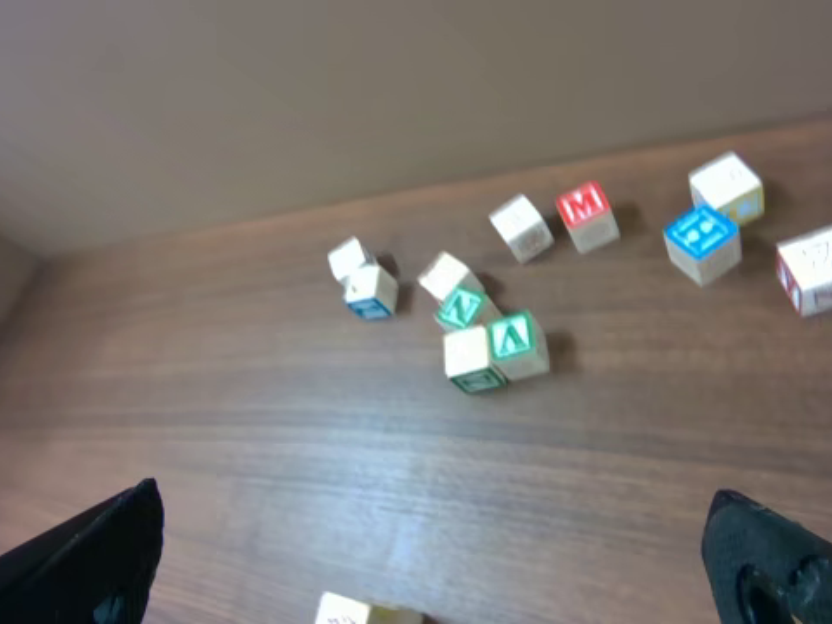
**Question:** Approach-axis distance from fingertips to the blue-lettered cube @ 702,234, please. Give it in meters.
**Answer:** Roughly 0.247 meters

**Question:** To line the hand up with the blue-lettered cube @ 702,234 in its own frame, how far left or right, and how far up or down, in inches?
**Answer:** Right by 6.2 inches / down by 1.0 inches

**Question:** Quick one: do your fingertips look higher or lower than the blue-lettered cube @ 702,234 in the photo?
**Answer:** Lower

